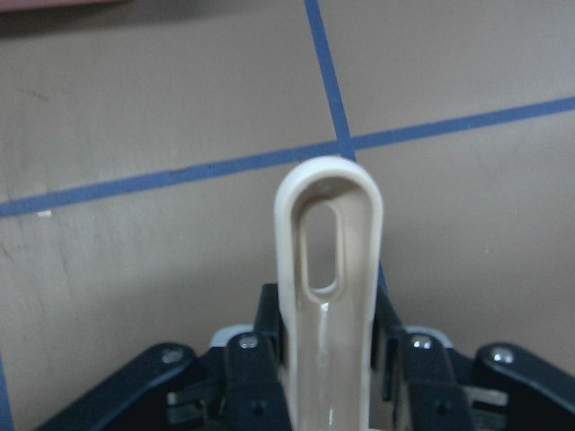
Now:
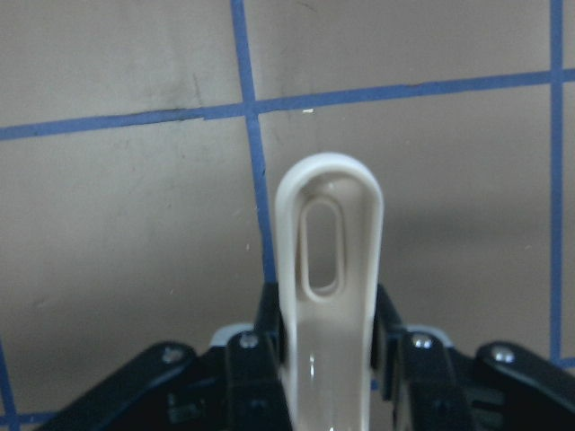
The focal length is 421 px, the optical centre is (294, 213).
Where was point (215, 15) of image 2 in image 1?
out of view
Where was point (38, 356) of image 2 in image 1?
out of view
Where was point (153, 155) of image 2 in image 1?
out of view
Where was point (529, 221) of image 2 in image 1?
hidden
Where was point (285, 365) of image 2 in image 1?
moved
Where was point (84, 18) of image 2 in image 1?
out of view
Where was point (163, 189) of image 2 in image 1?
out of view
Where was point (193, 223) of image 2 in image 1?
out of view
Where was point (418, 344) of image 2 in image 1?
on the gripper
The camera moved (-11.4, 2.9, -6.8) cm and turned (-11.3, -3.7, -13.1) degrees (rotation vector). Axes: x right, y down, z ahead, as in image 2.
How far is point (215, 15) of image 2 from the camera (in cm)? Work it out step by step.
Match in image 1: out of view, so can't triangulate
Depth: about 31.7 cm
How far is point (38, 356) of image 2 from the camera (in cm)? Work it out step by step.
Match in image 1: out of view, so can't triangulate
Depth: about 35.5 cm
